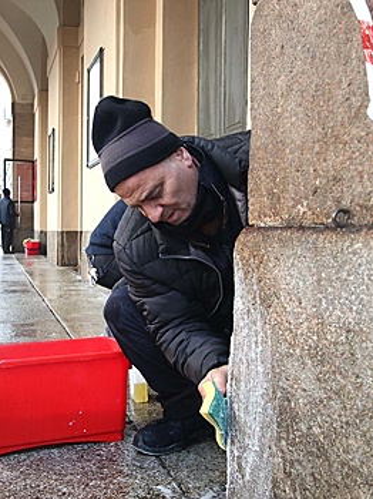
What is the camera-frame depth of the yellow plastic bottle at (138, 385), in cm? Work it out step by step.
Edges: (134, 367), (136, 403)
Actual size parallel to the image plane: about 16.9 cm
Size in the image = sqrt((136 - 134)^2 + (403 - 367)^2) = 36 px
Focal length: about 600 px
Depth = focal length * actual size / size in the image = 600 * 16.9 / 36 = 281.7 cm
